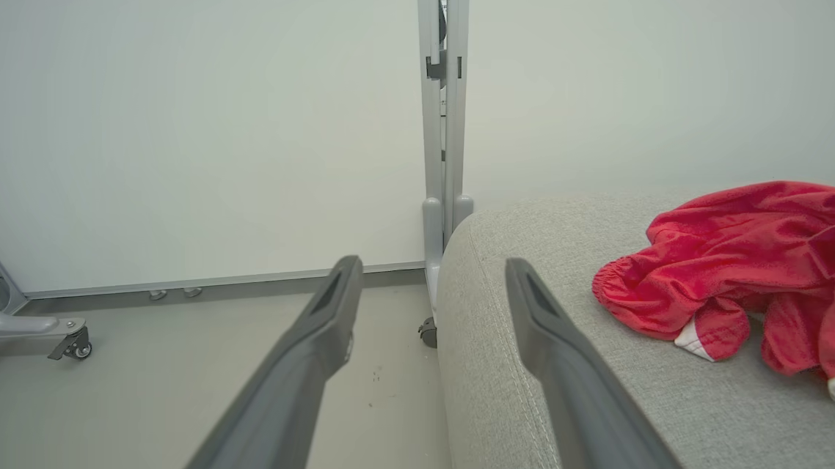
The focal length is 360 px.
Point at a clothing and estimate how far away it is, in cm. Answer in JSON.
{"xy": [774, 247], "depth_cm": 20.5}
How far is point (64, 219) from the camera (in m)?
0.72
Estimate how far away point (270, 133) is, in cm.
67.3
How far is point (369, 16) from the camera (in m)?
0.58
